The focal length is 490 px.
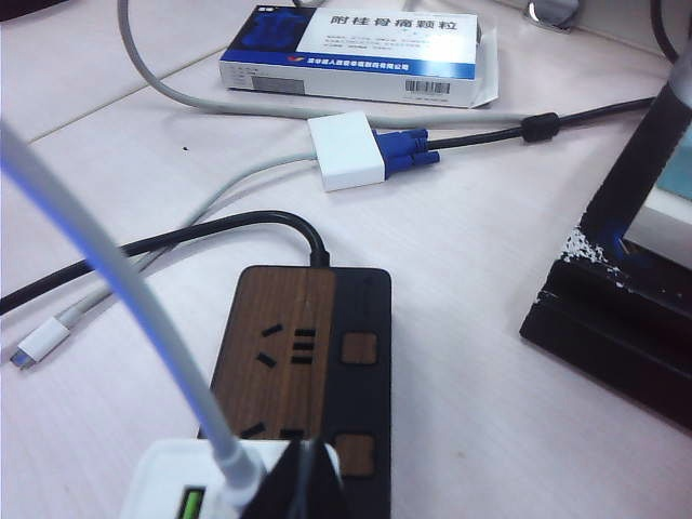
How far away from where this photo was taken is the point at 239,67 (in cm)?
32.5

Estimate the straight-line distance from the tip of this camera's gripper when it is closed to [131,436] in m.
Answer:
0.13

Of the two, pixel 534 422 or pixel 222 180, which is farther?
pixel 222 180

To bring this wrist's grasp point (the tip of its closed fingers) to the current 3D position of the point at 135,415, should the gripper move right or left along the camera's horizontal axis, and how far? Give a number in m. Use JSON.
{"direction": "left", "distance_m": 0.079}

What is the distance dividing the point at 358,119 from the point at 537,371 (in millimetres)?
174

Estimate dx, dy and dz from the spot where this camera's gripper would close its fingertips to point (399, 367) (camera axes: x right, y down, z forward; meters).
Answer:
(0.029, 0.010, 0.115)

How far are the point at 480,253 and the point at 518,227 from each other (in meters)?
0.03

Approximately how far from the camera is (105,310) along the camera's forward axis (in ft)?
0.76

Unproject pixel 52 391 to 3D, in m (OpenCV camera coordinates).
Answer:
(-0.126, 0.057, 0.208)

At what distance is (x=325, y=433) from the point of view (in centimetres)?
15.2

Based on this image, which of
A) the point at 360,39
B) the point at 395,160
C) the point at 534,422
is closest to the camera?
the point at 534,422

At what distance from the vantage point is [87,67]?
0.35 meters

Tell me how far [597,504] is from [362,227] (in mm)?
156

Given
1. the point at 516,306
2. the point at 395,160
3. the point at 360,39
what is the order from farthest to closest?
the point at 360,39 → the point at 395,160 → the point at 516,306

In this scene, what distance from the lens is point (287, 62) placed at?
1.057 ft

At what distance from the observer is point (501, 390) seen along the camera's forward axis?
0.668 ft

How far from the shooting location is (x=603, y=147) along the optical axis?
0.956ft

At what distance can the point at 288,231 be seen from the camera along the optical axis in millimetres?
258

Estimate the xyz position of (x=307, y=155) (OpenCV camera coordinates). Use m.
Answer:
(-0.026, -0.060, 0.289)

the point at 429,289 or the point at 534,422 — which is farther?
the point at 429,289

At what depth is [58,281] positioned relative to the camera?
0.23m

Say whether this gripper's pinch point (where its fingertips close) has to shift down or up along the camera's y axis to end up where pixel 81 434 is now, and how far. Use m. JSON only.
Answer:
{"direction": "down", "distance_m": 0.033}

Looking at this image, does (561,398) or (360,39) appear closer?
(561,398)

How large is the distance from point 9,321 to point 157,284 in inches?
2.67

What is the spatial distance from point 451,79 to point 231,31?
0.18 m

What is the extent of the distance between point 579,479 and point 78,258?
0.808ft

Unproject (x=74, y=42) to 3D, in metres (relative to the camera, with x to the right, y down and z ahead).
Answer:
(-0.213, -0.165, 0.377)
